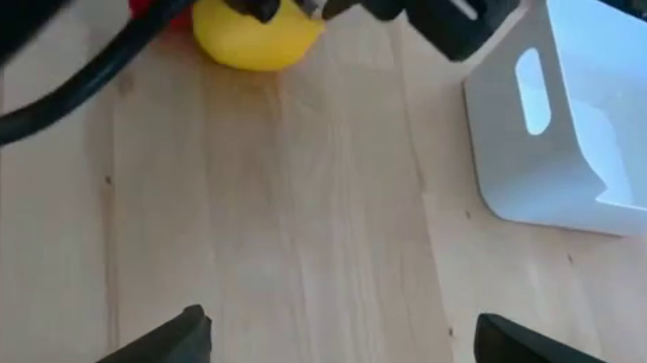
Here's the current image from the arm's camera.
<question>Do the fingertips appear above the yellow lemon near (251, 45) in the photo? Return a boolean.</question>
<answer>False.</answer>
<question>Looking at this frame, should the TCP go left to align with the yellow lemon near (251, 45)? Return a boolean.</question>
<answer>True</answer>
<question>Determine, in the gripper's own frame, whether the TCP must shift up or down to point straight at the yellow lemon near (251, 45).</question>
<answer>Up.</answer>
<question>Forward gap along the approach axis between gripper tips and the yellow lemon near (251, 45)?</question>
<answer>Approximately 6.5 in.</answer>
